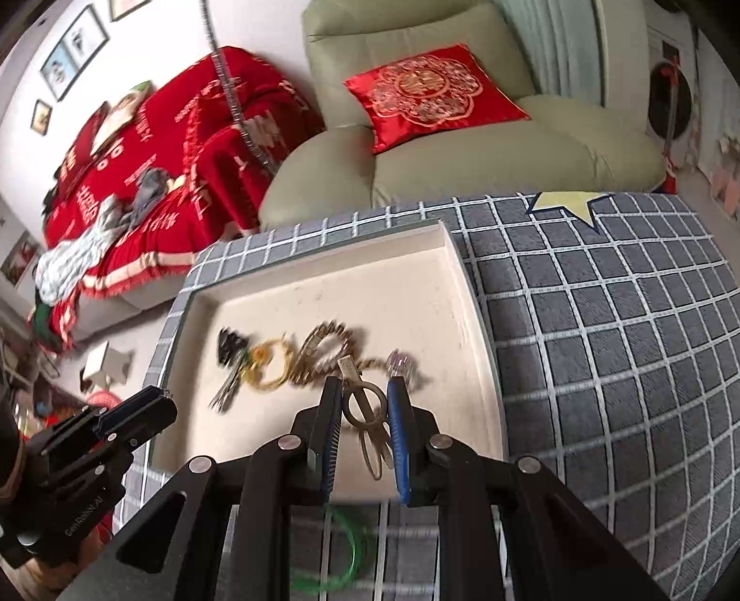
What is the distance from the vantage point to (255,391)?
9.20 inches

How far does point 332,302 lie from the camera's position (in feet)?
0.88

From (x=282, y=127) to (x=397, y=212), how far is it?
937mm

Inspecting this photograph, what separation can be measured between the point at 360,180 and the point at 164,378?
487 mm

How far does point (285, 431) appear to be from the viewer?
0.20 m

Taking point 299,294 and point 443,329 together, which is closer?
point 443,329

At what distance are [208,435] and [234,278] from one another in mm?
165

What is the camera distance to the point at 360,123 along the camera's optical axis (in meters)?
0.86

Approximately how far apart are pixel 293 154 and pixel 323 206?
28.6 cm

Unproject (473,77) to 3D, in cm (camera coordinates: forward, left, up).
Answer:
(59.9, -28.8, 61.5)

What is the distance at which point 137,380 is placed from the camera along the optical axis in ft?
3.60

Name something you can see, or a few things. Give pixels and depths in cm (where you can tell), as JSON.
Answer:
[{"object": "red lettered throw", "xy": [179, 144], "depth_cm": 107.7}, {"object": "bangle", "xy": [342, 560]}, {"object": "table", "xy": [610, 321], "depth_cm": 17.9}, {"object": "sofa", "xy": [146, 144], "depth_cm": 104.4}]

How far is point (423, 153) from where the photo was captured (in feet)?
1.90

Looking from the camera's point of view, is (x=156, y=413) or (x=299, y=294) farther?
(x=299, y=294)

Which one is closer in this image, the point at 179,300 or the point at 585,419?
the point at 585,419

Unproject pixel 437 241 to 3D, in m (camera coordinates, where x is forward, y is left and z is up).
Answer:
(0.265, -0.062, 0.055)

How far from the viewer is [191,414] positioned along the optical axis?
239 mm

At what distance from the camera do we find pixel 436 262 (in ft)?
0.86
